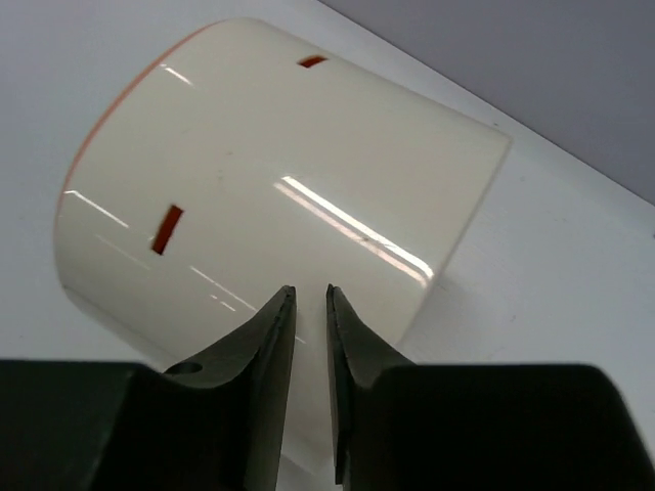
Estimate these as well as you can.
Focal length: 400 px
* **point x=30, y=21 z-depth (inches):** 23.7
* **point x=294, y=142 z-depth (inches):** 6.9
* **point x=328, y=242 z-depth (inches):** 6.3
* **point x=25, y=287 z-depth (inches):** 16.6
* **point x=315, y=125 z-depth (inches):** 7.0
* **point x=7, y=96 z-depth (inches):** 21.3
